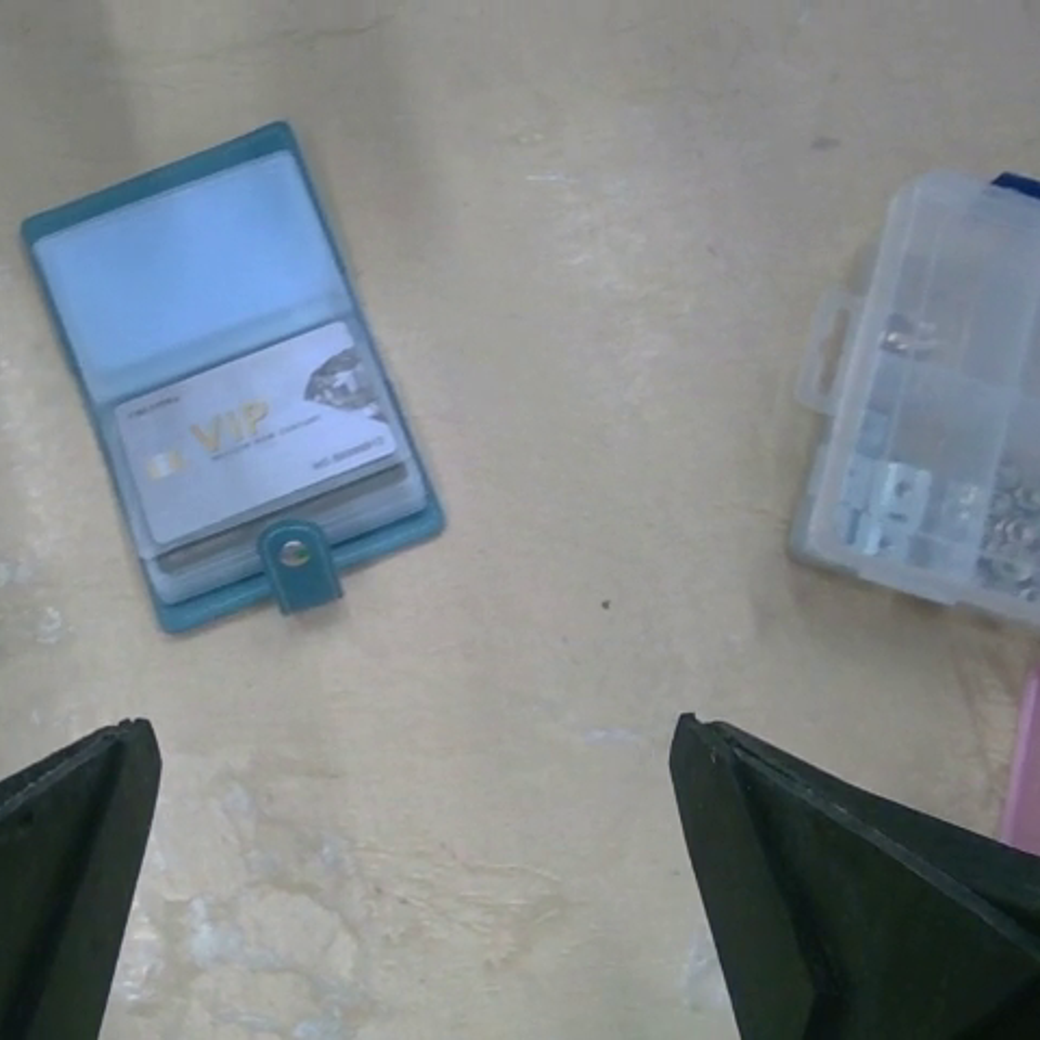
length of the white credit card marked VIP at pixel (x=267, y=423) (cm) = 9
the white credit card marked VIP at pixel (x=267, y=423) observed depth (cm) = 32
